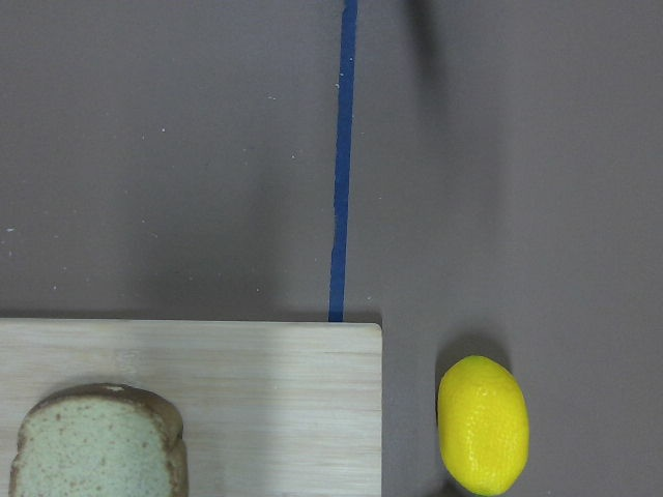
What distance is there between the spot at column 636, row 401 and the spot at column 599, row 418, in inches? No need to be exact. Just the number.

1

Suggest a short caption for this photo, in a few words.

Bread slice and lemon from above

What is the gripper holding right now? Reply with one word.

Nothing

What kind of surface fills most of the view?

It is a plain grey tabletop with a strip of blue tape on it.

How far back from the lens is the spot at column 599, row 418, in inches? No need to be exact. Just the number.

13

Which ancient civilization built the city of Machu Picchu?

Machu Picchu was built by the Inca, in what is now Peru.

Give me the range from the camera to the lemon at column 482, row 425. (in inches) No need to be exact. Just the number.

11

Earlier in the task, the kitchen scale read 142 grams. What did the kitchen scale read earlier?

The kitchen scale read 142 grams.

